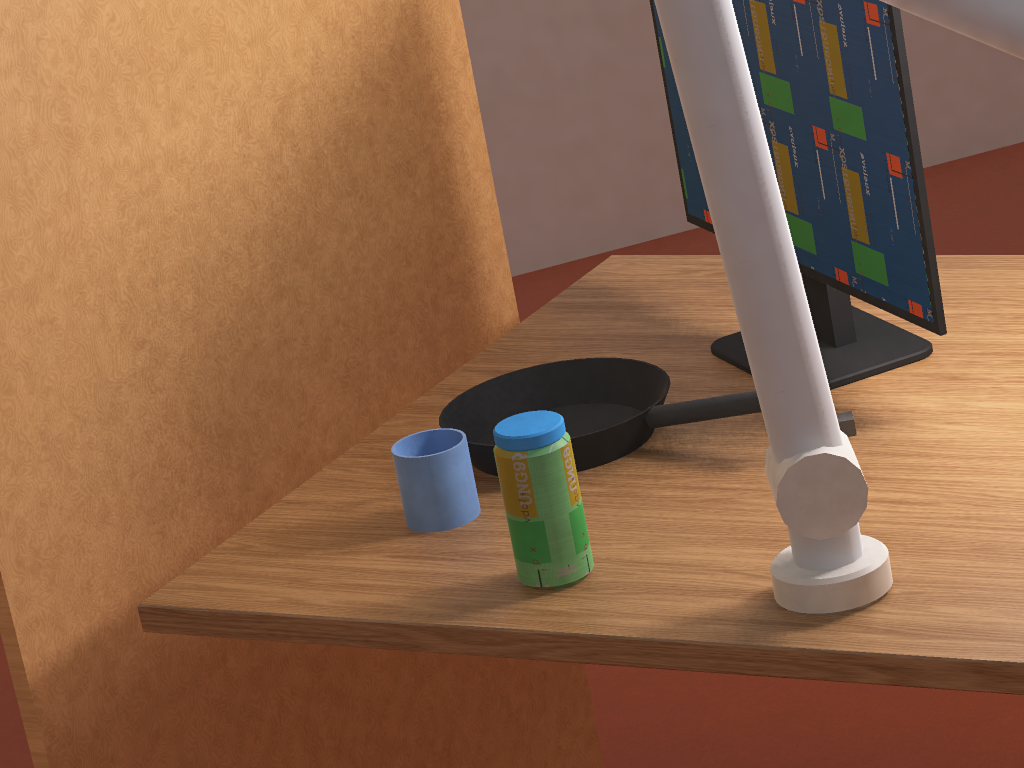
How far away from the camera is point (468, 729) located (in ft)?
13.410

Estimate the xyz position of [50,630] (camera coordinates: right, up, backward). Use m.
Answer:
(-0.461, -0.246, -3.407)

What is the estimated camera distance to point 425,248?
13.075 ft

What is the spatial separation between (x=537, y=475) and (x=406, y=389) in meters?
0.887

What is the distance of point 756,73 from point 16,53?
30.03 inches

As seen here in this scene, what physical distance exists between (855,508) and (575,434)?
1.970ft

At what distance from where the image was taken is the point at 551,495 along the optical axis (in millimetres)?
3093

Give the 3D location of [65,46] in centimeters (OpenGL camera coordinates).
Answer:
(-44.6, 33.7, -340.9)

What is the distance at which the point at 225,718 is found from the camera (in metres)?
3.664

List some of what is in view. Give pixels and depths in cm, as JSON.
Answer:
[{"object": "pan", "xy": [589, 405], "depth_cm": 356.4}, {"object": "monitor", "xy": [836, 175], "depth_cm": 342.8}]

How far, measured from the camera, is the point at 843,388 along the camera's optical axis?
137.29 inches

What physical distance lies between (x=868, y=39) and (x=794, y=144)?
0.245 m

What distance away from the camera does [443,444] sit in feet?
11.022

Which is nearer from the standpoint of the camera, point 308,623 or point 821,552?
point 821,552

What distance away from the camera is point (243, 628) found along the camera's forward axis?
10.569ft

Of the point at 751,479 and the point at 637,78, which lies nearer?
the point at 751,479

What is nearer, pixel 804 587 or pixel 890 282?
pixel 804 587

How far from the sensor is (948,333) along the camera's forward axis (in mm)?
3585
